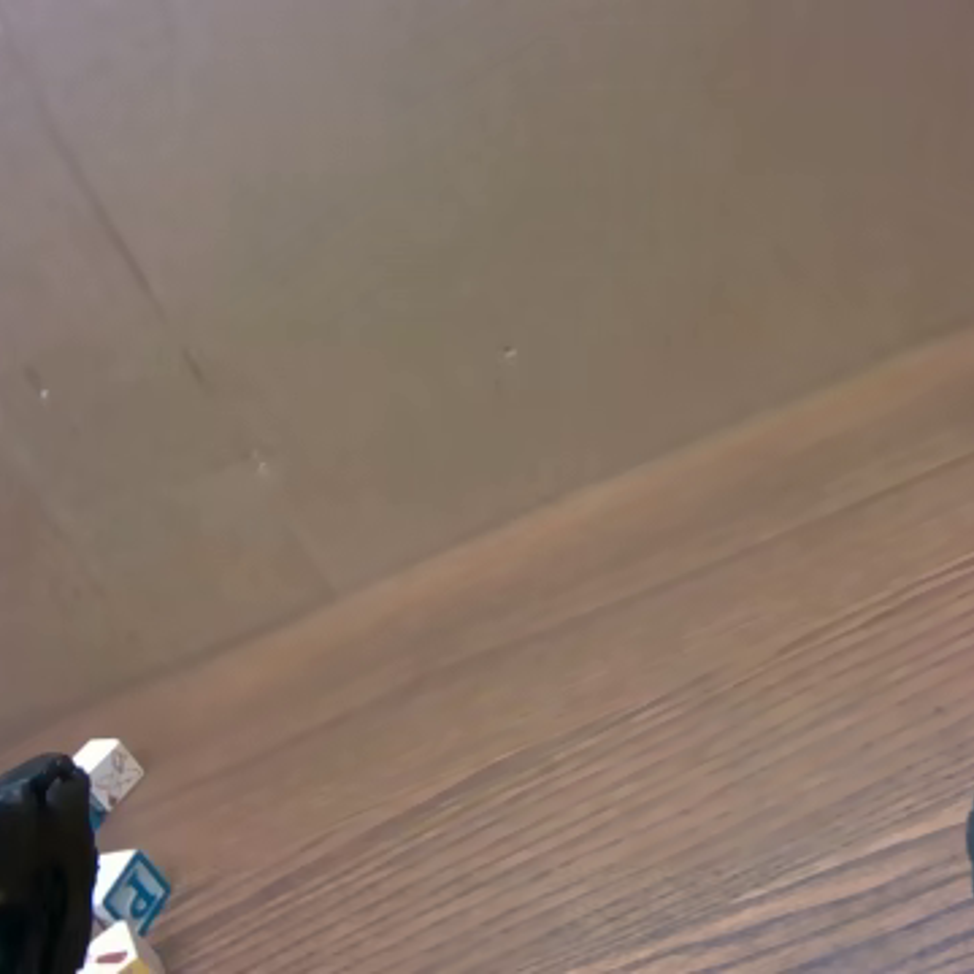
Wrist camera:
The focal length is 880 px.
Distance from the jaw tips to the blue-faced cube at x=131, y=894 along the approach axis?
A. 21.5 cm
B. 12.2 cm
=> A. 21.5 cm
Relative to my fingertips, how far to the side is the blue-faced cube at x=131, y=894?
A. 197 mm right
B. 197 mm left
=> B. 197 mm left
